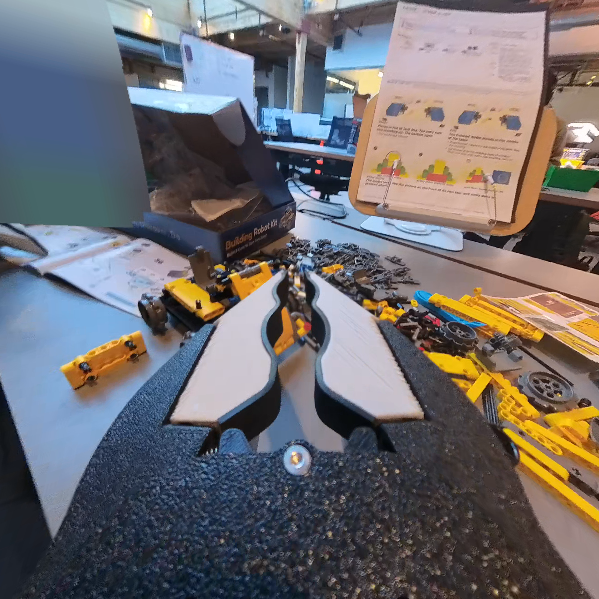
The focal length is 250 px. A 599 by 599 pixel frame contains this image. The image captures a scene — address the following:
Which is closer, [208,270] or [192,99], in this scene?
[208,270]

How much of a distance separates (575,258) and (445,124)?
76.53 inches

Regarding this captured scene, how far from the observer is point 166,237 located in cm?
40.7

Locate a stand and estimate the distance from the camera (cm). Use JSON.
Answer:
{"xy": [454, 113], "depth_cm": 47.0}

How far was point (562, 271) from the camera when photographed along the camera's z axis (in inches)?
19.38

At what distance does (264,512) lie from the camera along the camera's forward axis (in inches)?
1.74

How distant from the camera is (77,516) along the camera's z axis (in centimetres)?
4.7

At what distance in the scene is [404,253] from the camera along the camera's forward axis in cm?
50.0

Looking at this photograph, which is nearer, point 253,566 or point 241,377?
point 253,566

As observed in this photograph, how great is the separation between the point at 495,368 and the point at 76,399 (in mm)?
360

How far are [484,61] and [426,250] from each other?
1.189 feet

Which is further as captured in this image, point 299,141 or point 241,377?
point 299,141

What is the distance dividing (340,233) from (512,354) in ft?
1.278

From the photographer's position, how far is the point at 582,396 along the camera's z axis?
23.6cm

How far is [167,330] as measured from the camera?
262 mm

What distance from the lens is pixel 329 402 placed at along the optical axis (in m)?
0.071

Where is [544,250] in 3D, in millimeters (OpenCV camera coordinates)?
(1618, -324, 1657)

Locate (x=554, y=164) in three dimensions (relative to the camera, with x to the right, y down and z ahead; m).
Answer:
(1.562, -0.825, 1.537)
